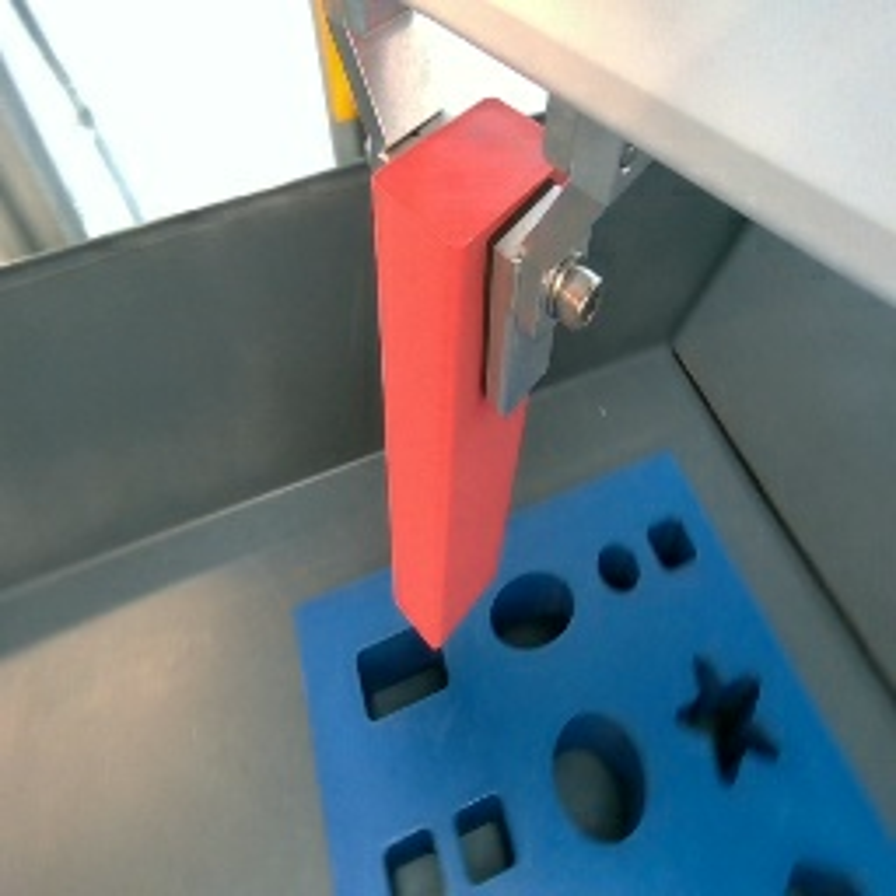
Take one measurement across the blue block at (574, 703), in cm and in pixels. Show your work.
Real size ≈ 22.9 cm
Endpoints: (316, 740), (791, 672)
Apparent size = √((791 − 316)² + (740 − 672)²) = 480 px
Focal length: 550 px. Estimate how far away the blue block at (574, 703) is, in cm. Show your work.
Distance from the camera = focal length × real size ÷ apparent size = 550 × 22.9 ÷ 480 = 26.2 cm
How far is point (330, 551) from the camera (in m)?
0.361
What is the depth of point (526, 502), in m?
0.373
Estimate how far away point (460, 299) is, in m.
0.115
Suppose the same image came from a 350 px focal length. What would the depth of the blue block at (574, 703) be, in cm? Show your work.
Distance from the camera = focal length × real size ÷ apparent size = 350 × 22.9 ÷ 480 = 16.7 cm
